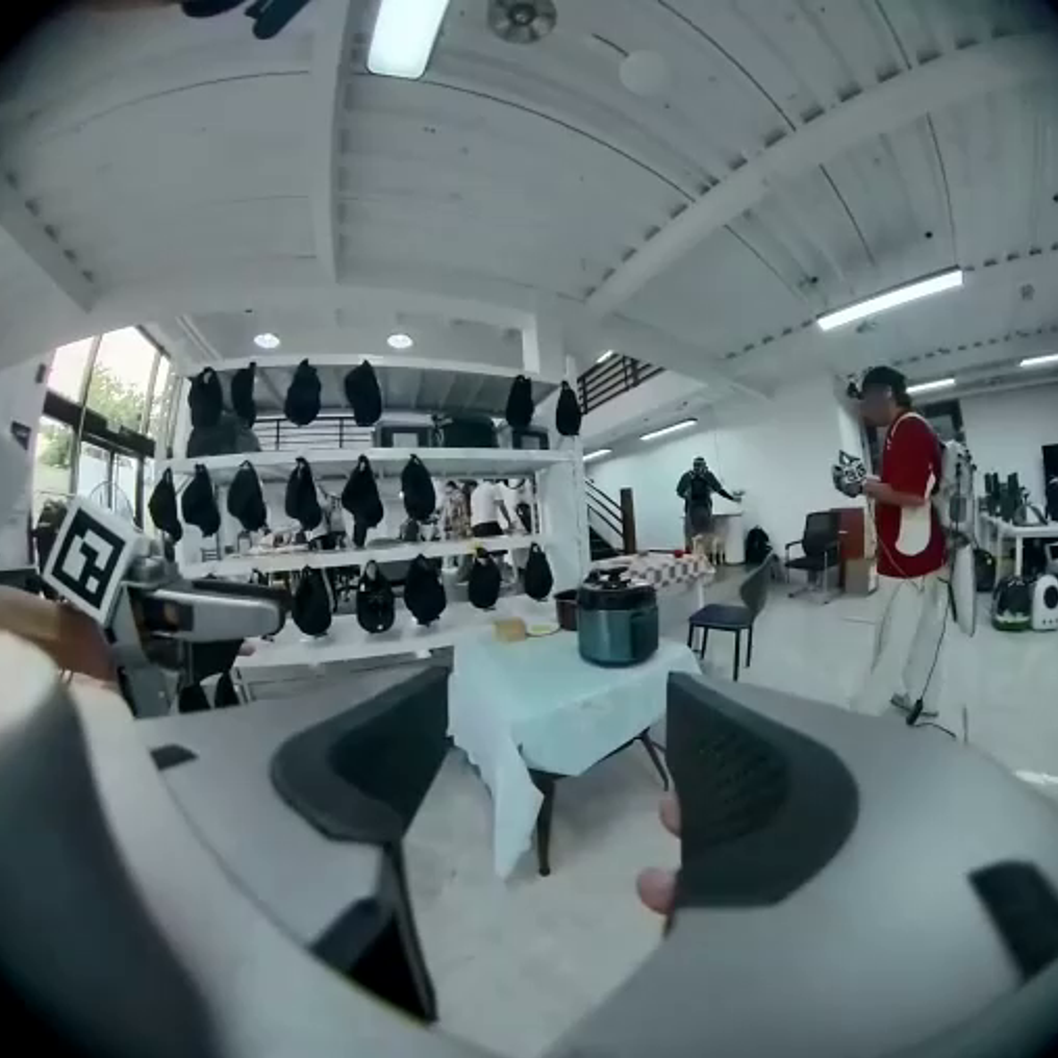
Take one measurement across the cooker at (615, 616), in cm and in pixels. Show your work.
Real size ≈ 23.9 cm
Endpoints: (575, 616), (657, 616)
Apparent size = 657 - 575 = 82 px
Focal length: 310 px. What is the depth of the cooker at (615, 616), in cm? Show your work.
Distance from the camera = focal length × real size / apparent size = 310 × 23.9 / 82 = 90.4 cm
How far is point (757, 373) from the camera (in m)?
3.544
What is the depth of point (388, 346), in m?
2.905
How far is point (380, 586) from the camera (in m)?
1.173
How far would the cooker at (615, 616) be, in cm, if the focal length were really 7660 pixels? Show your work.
Distance from the camera = focal length × real size / apparent size = 7660 × 23.9 / 82 = 2232.6 cm
